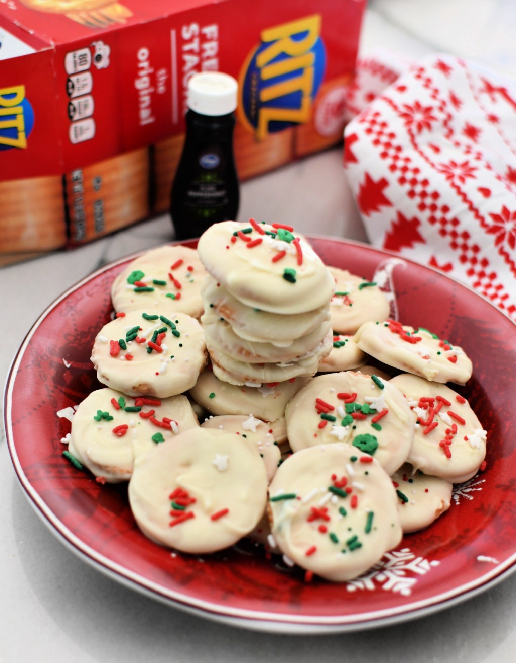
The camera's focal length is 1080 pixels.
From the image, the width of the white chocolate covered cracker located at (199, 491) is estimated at 0.052 m.
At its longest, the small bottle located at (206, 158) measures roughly 0.086 m.
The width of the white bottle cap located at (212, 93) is 0.024 m.
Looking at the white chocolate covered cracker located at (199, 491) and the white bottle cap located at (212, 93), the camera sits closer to the white chocolate covered cracker.
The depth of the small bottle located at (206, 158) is 0.556 m.
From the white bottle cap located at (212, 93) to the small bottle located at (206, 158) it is 0.037 m.
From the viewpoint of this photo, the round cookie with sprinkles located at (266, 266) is 0.407 m away.
